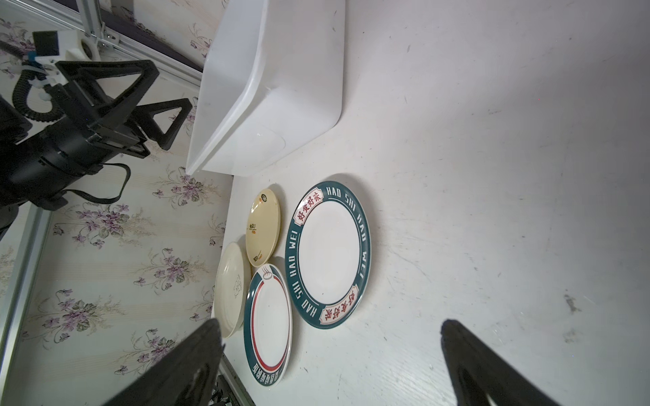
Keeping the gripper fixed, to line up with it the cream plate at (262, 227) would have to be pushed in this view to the right.
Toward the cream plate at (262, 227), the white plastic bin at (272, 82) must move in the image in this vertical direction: down.
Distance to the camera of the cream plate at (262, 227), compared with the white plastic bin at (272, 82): farther.
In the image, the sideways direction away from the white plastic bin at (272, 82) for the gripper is right.
